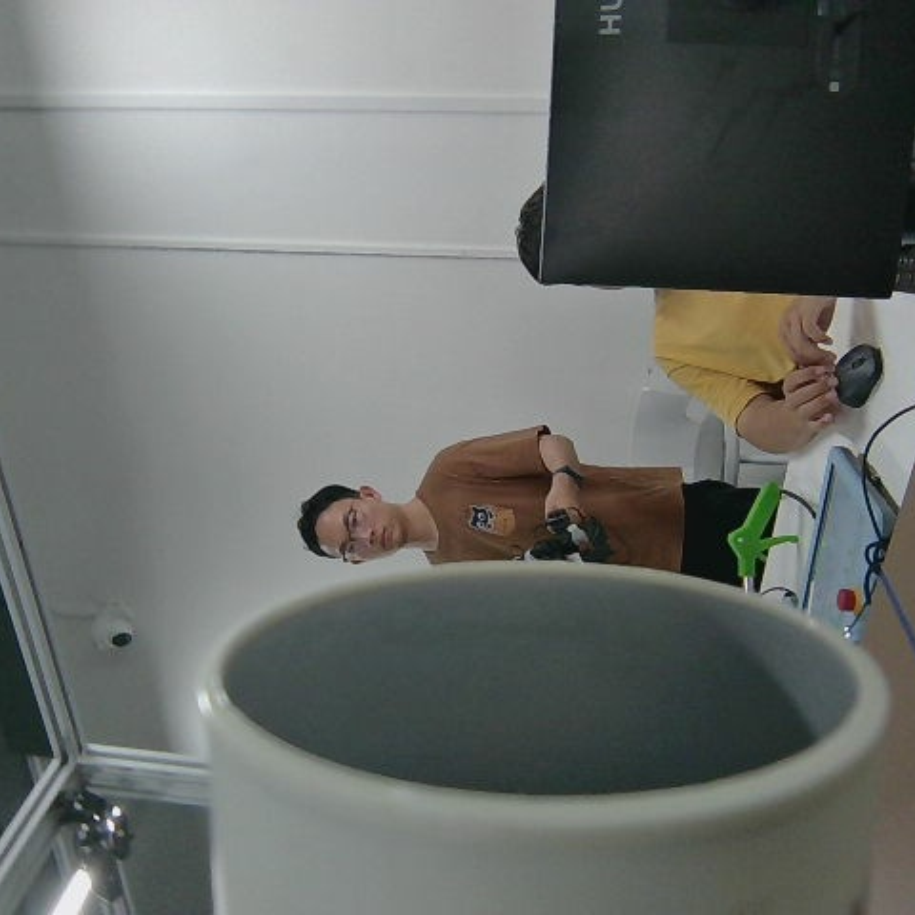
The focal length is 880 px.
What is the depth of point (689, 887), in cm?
8.6
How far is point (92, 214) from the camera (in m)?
2.793
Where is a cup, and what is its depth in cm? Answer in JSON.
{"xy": [483, 738], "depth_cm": 15.3}
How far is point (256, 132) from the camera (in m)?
2.621
